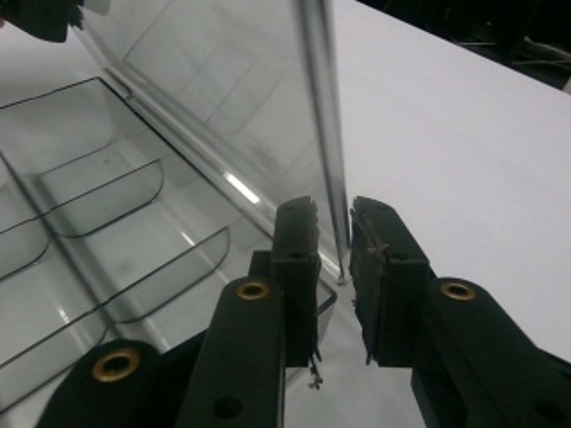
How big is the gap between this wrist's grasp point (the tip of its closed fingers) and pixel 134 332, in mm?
100

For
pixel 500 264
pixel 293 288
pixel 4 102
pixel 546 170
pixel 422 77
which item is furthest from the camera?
pixel 422 77

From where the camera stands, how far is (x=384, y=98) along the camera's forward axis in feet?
0.975

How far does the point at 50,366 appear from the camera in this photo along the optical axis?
0.153 m

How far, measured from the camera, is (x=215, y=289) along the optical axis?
17.9 centimetres

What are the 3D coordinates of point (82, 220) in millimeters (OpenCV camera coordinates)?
(-105, 3, 203)

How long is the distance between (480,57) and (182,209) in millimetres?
304

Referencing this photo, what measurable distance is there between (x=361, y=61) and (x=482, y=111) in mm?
110

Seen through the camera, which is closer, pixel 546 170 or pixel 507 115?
pixel 546 170

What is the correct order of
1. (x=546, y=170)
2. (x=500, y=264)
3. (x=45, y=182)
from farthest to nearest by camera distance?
(x=546, y=170)
(x=45, y=182)
(x=500, y=264)

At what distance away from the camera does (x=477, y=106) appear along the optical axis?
29.7 centimetres

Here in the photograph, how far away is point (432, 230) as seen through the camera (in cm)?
21.0

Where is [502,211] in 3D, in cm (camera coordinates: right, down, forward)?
(12.6, -0.2, 22.2)

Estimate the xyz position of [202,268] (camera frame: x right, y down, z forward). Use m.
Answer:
(-0.038, 0.025, 0.181)

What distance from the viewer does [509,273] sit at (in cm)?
19.3

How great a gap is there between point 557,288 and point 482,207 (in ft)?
0.188

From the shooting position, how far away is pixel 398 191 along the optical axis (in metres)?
0.230

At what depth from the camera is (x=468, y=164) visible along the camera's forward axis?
0.248 m

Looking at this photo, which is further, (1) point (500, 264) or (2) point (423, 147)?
(2) point (423, 147)

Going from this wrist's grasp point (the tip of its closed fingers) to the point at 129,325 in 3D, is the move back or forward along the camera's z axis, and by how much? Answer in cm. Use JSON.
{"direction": "forward", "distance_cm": 5.4}

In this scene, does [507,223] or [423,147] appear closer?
[507,223]

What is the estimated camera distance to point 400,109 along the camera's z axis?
28.8cm

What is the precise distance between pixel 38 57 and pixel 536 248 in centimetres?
38.3

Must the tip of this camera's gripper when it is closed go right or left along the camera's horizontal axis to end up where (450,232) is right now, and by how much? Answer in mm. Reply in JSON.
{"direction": "right", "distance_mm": 79}

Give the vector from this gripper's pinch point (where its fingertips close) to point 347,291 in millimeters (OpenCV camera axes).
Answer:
(18, 30, 70)

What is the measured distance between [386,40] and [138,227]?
0.971 ft
